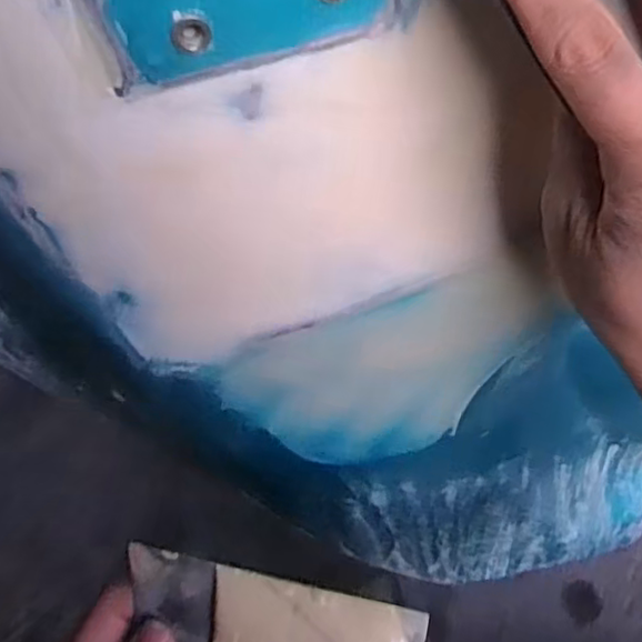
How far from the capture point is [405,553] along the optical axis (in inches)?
23.93

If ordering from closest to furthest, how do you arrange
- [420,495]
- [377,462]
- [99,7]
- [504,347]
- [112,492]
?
[99,7] → [504,347] → [377,462] → [420,495] → [112,492]

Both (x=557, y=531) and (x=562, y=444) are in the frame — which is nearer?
(x=562, y=444)

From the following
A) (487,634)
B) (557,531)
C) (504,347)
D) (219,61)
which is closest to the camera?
(219,61)

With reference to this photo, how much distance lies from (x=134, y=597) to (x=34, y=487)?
0.930 meters

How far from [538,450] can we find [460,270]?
0.246 meters

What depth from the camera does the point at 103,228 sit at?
0.901ft

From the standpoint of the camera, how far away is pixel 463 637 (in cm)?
100.9

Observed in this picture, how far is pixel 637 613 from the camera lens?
3.127ft

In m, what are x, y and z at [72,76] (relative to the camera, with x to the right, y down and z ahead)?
(-0.076, -0.075, 0.222)

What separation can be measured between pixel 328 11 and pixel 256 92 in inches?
1.41

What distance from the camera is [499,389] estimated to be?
0.388 metres

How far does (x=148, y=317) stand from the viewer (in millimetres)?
317

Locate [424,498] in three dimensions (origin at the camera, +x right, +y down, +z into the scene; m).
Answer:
(0.073, 0.124, 0.491)

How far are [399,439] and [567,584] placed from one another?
728 mm

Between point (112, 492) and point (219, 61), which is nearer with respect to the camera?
point (219, 61)

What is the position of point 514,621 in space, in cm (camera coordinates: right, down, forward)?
(28.0, 43.3, 100.7)

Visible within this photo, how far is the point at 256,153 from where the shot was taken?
0.834ft

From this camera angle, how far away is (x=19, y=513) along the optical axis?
3.919ft

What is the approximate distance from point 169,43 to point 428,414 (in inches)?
10.03

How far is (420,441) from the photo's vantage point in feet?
1.374

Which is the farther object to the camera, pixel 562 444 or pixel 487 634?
pixel 487 634

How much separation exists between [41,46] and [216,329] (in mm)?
143
